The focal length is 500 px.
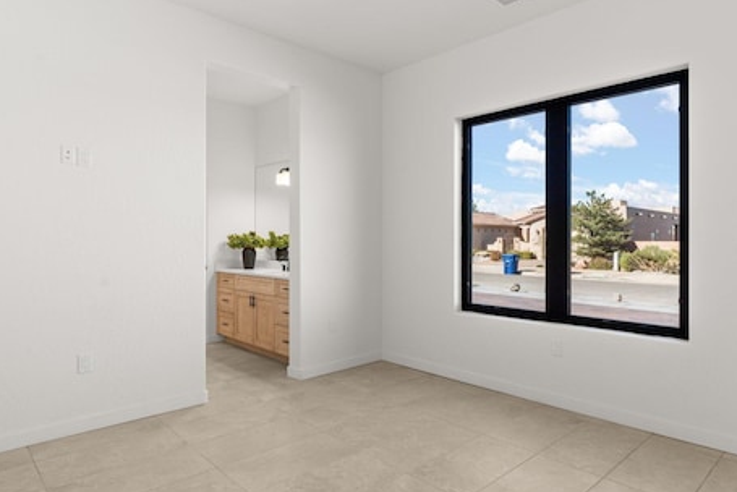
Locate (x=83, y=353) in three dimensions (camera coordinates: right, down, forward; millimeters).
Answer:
(-1790, 674, 3075)

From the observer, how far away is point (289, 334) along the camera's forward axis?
449 cm

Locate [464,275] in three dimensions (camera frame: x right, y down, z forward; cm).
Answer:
(83, 26, 438)

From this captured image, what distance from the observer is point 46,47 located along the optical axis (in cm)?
291

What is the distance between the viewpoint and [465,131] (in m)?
4.40

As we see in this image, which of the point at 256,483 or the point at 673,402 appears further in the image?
the point at 673,402

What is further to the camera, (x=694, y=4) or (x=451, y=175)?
(x=451, y=175)

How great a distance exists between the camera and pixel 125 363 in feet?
10.7

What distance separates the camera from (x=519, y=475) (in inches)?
101

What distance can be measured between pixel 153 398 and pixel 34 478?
95 cm

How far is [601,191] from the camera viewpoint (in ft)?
11.8

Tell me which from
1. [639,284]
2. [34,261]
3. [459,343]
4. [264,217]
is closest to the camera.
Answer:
[34,261]

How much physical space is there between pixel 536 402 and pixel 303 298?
2.03 metres

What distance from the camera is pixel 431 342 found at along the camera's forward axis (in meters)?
4.51

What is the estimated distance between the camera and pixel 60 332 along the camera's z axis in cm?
298

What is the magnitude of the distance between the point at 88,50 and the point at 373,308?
3.16 metres

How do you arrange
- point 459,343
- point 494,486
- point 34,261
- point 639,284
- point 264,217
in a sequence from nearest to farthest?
point 494,486, point 34,261, point 639,284, point 459,343, point 264,217

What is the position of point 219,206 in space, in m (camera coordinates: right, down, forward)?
(-1.77, -0.47, 5.83)

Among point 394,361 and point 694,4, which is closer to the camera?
point 694,4

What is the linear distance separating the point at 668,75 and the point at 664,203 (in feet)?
2.68

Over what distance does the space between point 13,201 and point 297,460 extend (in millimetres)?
2187

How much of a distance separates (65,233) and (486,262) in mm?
3159

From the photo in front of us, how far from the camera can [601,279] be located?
357 cm
